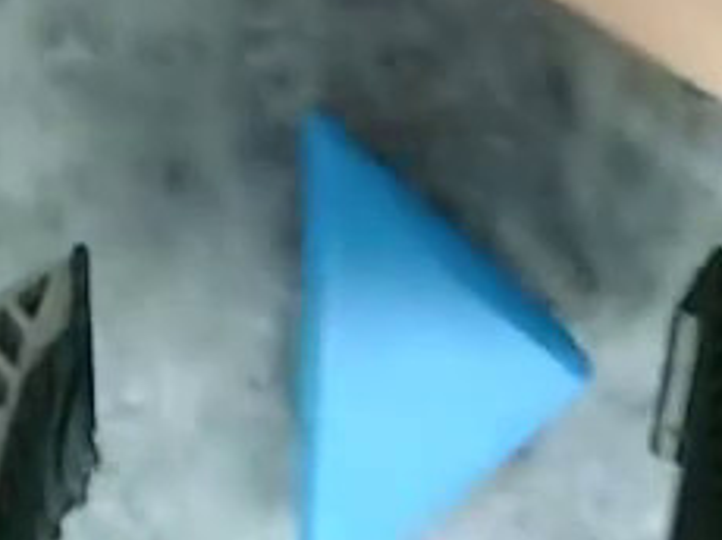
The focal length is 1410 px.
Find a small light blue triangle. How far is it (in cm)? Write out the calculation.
Position in the image: (409, 362)
Edges: (293, 365), (588, 365)
Apparent size = 588 − 293 = 295 px
Actual size ≈ 2.5 cm
Depth = focal length × actual size / apparent size = 1410 × 2.5 / 295 = 11.9 cm
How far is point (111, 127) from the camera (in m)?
0.11
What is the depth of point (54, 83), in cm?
11.1
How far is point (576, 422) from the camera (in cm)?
13.0
